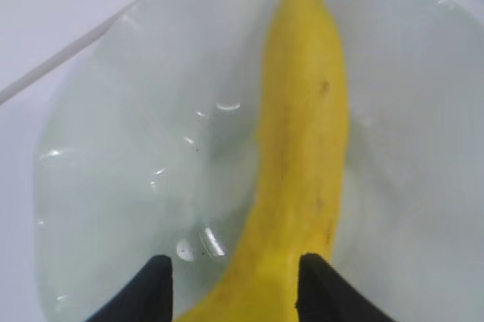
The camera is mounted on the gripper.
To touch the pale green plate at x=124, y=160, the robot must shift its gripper 5cm to the left, 1cm up and 8cm forward.
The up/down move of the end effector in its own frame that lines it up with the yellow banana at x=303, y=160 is 2cm up.
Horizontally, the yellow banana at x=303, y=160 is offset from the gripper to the right.
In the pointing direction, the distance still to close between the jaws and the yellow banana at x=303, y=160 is 5cm.
